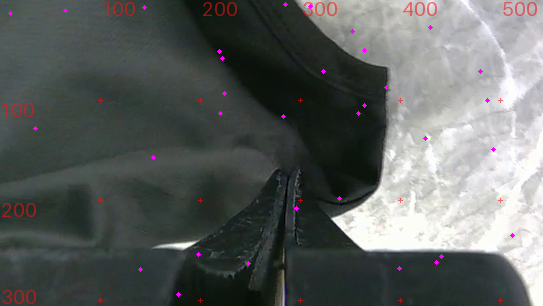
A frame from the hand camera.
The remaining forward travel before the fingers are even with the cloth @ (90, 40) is 1.5 inches.
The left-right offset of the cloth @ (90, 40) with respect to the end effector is 2.9 inches left.
